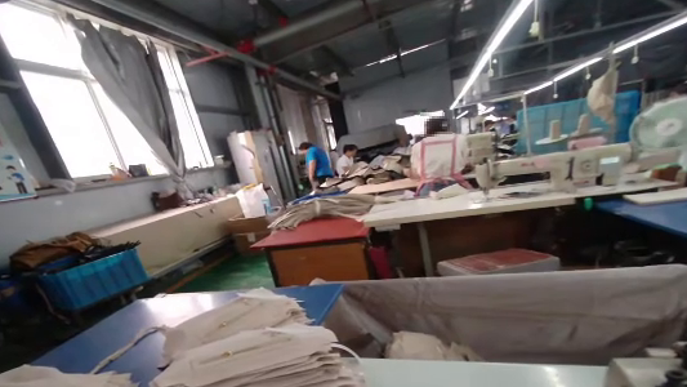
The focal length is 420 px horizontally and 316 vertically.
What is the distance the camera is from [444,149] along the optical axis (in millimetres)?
3212

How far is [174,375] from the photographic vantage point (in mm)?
483

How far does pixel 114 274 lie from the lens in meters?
2.410

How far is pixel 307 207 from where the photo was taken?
2.667 m

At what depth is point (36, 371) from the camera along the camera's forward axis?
51.9 centimetres

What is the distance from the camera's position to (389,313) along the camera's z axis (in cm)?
116.8

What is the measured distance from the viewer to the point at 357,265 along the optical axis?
6.369 ft

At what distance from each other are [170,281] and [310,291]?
293.5cm

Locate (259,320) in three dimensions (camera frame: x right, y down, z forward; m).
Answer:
(-0.153, 0.315, 0.728)

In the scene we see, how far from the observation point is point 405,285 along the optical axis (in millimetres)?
1152

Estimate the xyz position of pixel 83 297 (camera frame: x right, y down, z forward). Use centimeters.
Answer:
(-153.8, 78.9, 216.9)

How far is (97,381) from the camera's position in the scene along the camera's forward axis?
0.511m

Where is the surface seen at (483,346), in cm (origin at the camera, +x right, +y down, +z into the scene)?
(39.9, 56.8, 114.1)
